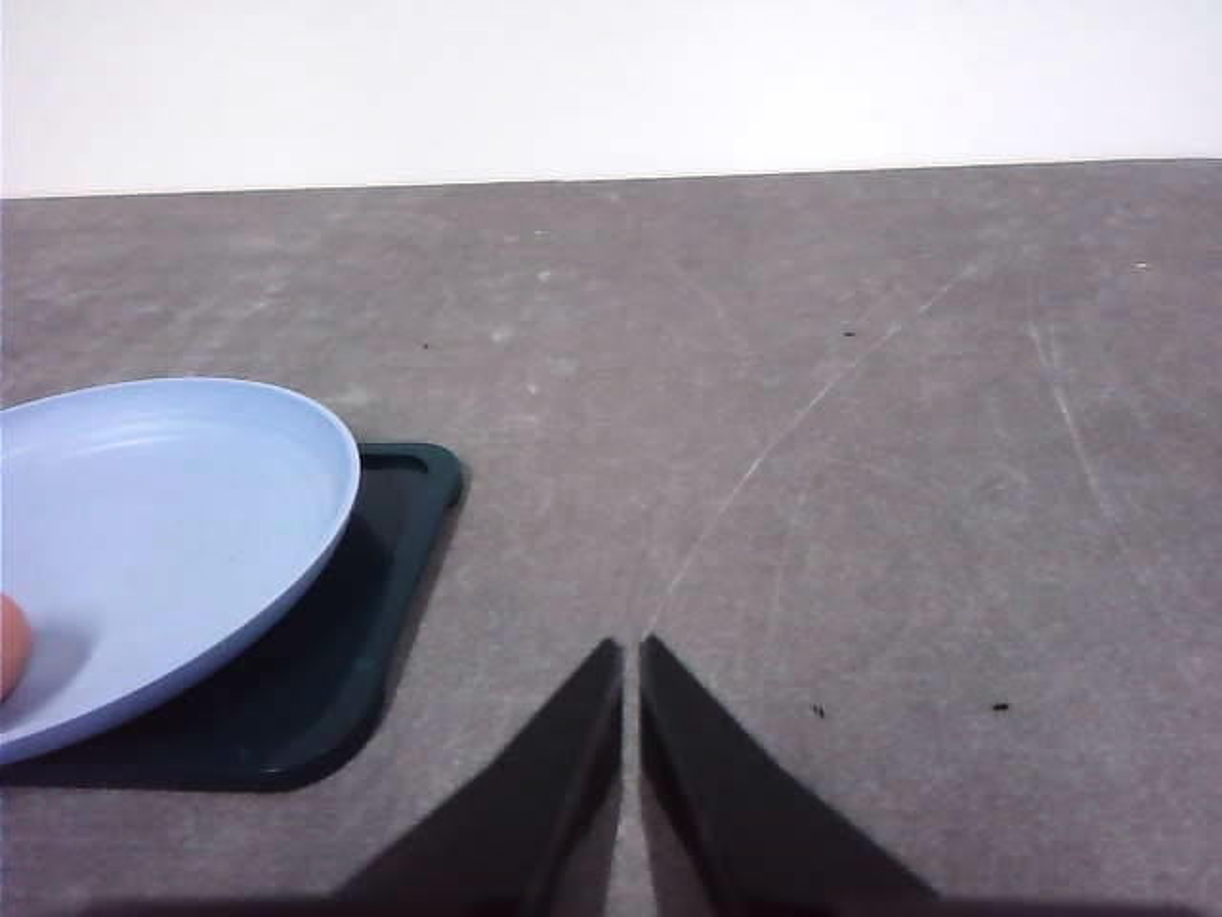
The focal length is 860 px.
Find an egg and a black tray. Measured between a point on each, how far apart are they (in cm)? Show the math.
Egg: pixel (14, 629), depth: about 25.4 cm
Black tray: pixel (291, 707), depth: about 25.7 cm
Gap across the image: about 8.4 cm
Depth gap = 25.7 - 25.4 = 0.3 cm
Distance = sqrt(gap across the image^2 + depth gap^2) = sqrt(8.4^2 + 0.3^2) = 8.4 cm
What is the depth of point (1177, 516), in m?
0.322
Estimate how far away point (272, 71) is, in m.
0.642
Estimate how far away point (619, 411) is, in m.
0.399
